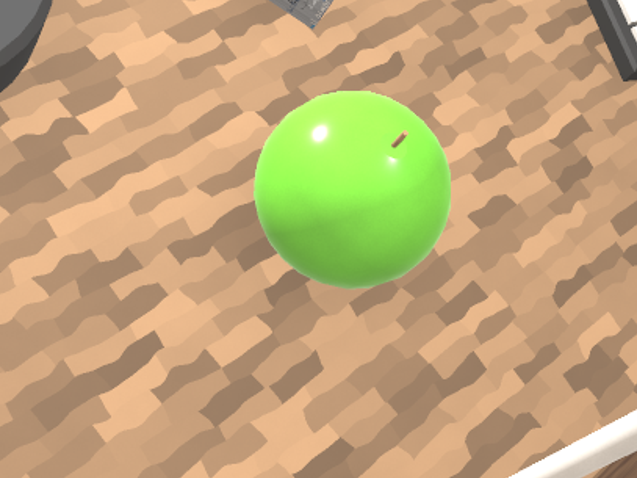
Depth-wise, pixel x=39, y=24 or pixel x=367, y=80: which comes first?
pixel x=39, y=24

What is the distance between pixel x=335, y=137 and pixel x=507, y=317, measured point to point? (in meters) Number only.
0.143

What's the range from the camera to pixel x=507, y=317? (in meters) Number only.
0.583

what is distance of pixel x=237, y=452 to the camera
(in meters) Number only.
0.498

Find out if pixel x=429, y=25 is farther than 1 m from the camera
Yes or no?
no

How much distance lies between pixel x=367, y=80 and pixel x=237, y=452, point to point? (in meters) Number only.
0.206

